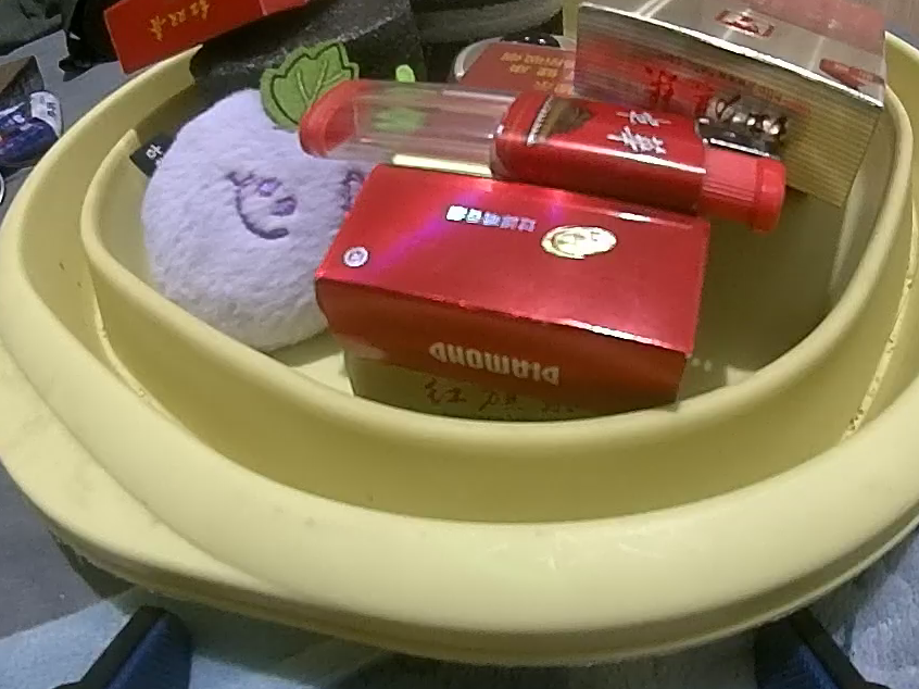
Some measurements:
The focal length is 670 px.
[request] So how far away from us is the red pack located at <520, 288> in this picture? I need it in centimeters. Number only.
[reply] 9.0
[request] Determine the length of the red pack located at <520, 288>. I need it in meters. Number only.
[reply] 0.054
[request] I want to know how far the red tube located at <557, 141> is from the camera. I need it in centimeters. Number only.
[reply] 9.4
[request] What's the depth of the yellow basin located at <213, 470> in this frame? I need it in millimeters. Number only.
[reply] 86
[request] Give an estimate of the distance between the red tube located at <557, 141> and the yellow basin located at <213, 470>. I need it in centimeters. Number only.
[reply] 6.9
